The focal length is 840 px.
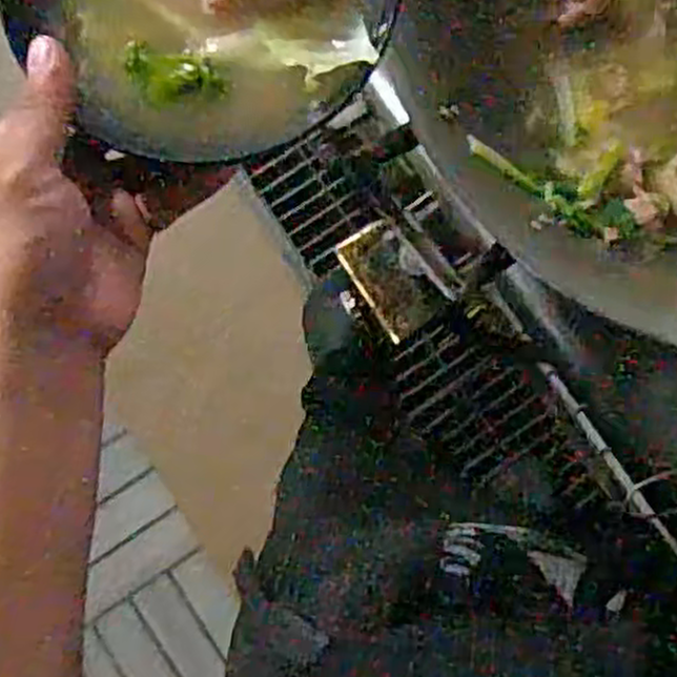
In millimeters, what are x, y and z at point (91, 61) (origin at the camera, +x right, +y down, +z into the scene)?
(-109, -125, 379)

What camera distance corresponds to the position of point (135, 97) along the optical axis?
382mm

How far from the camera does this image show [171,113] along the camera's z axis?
1.233 ft

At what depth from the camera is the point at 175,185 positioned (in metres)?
0.384

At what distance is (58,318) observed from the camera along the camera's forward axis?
34.4cm

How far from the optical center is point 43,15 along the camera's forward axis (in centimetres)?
37.2

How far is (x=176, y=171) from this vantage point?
0.381 m

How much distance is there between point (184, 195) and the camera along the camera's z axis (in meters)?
0.387

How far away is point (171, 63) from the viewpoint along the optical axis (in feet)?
1.221

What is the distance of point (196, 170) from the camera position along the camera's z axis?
1.270 feet
